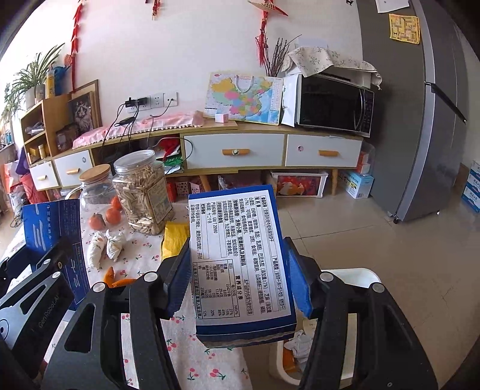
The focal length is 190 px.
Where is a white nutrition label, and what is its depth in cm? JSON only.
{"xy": [240, 258], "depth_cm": 10.2}
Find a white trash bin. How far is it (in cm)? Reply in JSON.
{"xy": [354, 279], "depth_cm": 31.5}
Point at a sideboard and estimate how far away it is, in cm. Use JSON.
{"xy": [234, 150], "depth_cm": 85.4}
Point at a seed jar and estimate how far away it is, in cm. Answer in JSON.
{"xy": [142, 192], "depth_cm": 29.7}
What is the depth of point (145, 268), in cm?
26.8
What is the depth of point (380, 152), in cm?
89.1
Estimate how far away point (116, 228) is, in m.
0.346
